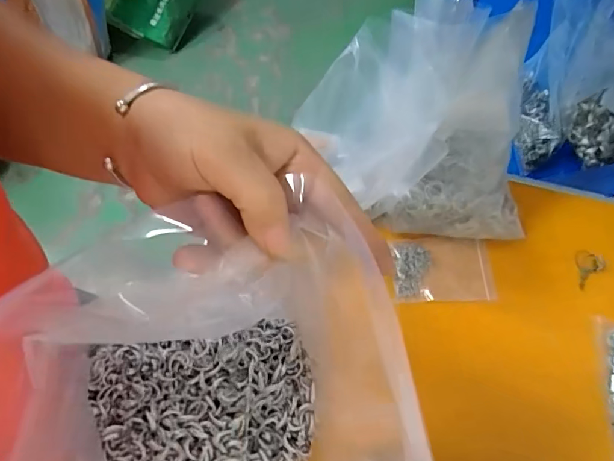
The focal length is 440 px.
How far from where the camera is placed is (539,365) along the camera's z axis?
49.7cm

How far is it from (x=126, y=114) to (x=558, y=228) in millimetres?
522

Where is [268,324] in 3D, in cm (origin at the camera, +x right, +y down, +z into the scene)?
(-4.2, 10.0, 48.1)

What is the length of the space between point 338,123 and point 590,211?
33.7 centimetres

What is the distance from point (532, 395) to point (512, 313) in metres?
0.088

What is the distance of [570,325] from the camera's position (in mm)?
507

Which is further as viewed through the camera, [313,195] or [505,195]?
[505,195]

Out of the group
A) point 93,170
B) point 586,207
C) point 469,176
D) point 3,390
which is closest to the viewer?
point 3,390

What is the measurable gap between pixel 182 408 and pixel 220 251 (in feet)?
0.931

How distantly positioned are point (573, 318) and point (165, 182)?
0.497m

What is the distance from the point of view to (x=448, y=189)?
1.637 feet

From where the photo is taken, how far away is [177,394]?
428 mm

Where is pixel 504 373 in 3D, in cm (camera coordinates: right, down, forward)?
(22.1, 16.0, 50.1)

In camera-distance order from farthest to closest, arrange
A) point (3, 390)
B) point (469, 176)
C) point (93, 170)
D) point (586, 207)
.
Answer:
point (586, 207) > point (469, 176) > point (93, 170) > point (3, 390)

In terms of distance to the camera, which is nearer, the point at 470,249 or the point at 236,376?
the point at 236,376

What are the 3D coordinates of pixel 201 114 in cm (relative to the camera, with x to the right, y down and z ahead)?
(-4.8, -5.2, 19.7)

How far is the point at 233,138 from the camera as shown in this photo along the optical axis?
0.188m

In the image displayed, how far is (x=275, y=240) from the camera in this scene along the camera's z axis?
19.3 cm

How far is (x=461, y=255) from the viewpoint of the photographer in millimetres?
532

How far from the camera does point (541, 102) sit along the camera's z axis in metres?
0.731

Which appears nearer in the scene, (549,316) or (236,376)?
(236,376)

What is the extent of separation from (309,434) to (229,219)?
1.080ft

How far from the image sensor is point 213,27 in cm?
186.1
